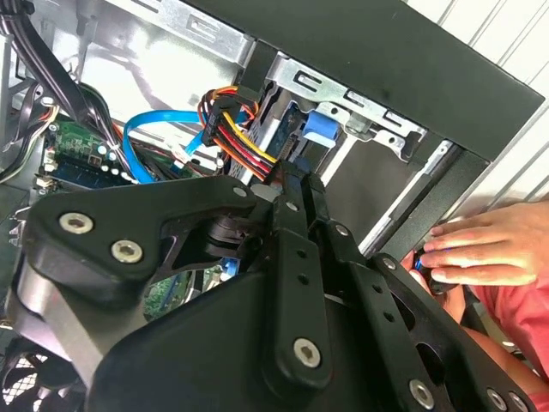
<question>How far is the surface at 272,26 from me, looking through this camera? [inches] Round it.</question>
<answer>5 in</answer>
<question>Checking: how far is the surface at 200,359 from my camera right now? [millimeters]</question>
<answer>60 mm</answer>
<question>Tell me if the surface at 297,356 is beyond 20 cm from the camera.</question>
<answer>no</answer>
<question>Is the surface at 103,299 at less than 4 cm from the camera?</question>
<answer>no</answer>
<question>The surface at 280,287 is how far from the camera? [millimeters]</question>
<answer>76 mm</answer>
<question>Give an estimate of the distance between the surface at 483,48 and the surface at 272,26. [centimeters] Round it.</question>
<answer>28 cm</answer>
